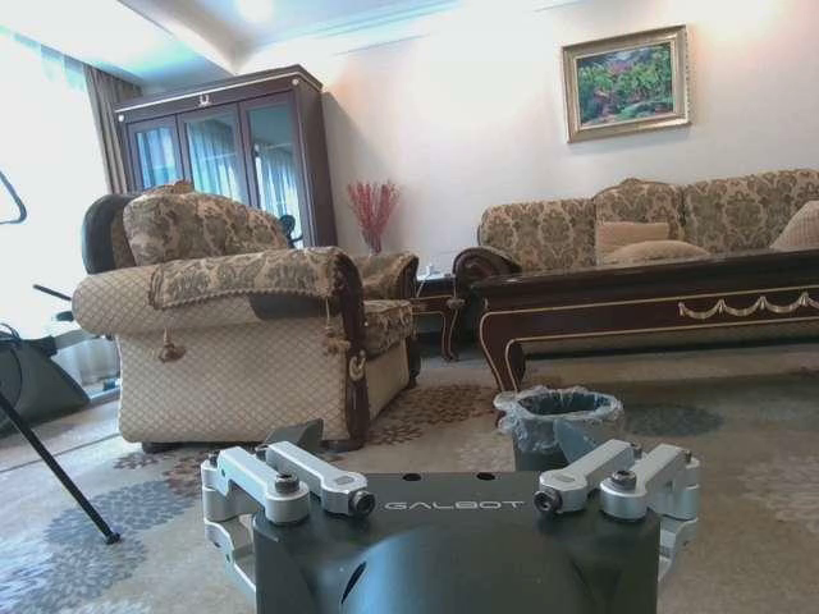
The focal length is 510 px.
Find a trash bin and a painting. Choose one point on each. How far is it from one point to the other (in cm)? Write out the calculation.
Trash bin: pixel (532, 416), depth ≈ 96.8 cm
Painting: pixel (627, 82), depth ≈ 341.4 cm
Difference in the image plane ≈ 216.8 cm
Depth difference = 341.4 - 96.8 = 244.6 cm
Distance = √(difference in the image plane² + depth difference²) = √(216.8² + 244.6²) = 326.9 cm
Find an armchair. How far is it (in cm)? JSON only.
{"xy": [246, 342], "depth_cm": 168.9}
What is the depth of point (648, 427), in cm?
158.3
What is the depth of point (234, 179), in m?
3.737
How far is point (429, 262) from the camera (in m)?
3.811
